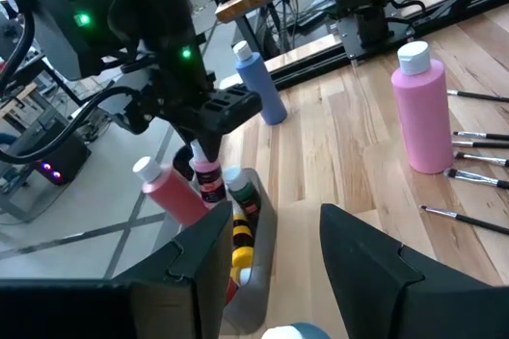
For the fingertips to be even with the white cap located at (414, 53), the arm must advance 0.22 metres.
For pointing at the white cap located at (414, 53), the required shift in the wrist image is up.
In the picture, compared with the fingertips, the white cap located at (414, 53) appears higher.
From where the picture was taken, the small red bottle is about 0.38 metres away.
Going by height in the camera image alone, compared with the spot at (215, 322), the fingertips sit higher.
